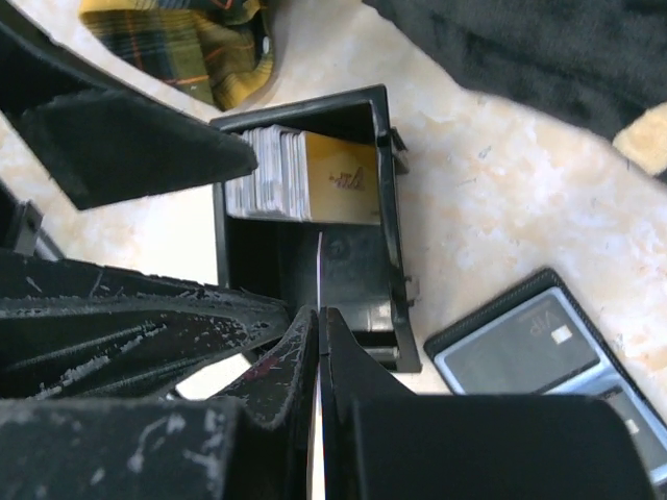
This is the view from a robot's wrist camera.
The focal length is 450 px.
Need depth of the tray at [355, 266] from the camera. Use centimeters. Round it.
34cm.
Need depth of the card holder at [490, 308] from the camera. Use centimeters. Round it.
31cm.
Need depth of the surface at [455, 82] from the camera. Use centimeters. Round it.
33cm.
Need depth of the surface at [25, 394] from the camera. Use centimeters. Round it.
10cm.
